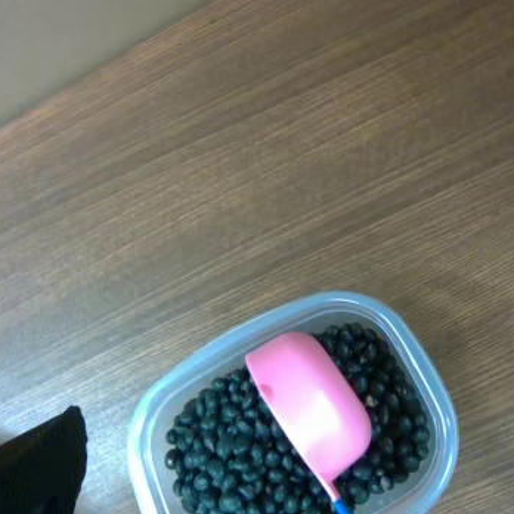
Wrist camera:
[request] the pink scoop at 318,411 less than 9 inches from the end effector fingertips
(1) Yes
(2) No
[reply] 1
